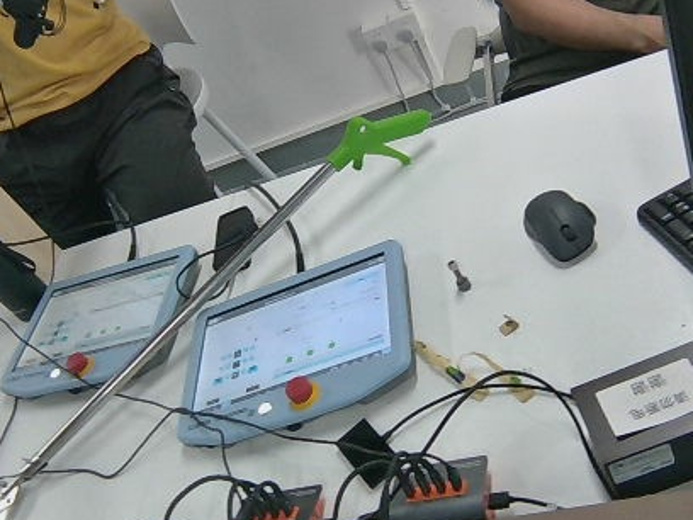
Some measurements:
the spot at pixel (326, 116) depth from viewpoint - 261 centimetres
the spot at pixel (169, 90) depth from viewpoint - 160 centimetres
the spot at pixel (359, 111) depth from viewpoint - 258 centimetres
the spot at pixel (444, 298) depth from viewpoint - 91 centimetres
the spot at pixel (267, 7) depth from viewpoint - 236 centimetres
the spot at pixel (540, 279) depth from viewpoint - 86 centimetres
